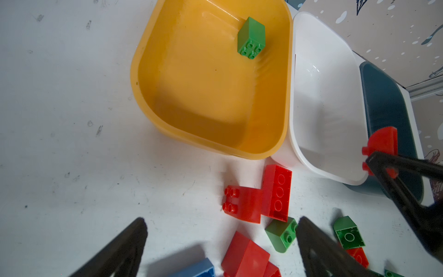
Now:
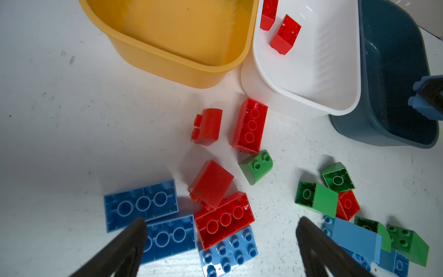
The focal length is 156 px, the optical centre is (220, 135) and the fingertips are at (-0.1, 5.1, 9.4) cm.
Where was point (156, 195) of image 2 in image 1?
out of view
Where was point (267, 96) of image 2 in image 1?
[292, 163]
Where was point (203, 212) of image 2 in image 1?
out of view
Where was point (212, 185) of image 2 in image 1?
[251, 267]
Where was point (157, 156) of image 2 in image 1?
[189, 232]
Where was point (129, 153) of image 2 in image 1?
[161, 234]
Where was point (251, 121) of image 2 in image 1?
[279, 188]
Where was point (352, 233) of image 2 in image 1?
out of view
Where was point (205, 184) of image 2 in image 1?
[244, 266]
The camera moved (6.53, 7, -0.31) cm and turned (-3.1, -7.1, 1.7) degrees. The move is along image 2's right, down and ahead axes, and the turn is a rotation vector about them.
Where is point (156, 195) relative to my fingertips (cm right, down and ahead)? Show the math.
Match in image 1: out of view, so can't triangulate
Depth ≈ 15.8 cm
Right of the camera ≈ -6.5 cm
Down from the camera ≈ 5.7 cm
Offset = (right, down, depth) − fingertips = (-6.5, 5.7, 15.8) − (-0.1, 5.1, 9.4) = (-6.4, 0.6, 6.4) cm
Between the fingers? no
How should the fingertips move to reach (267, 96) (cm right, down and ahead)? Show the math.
Match in image 1: (292, 163)
Lens distortion: small
With the camera's turn undone = (292, 163) rotated by (3.1, 7.1, -1.7) degrees = (317, 153)
Disparity in y = 153 − 96 = 57 px
Pixels from centre = 153 − 135 = 18 px
Depth = (focal length × move down − pixels from centre × move ahead) / disparity = (156 × 7 − 18 × (-0.31)) / 57 = (1092 − (-5.58)) / 57 = 1097.58 / 57 = 19.3 cm
Right of the camera ≈ 5.7 cm
Down from the camera ≈ -4.4 cm
Offset = (right, down, depth) − fingertips = (5.7, -4.4, 19.3) − (-0.1, 5.1, 9.4) = (5.8, -9.5, 9.9) cm
Between the fingers? no
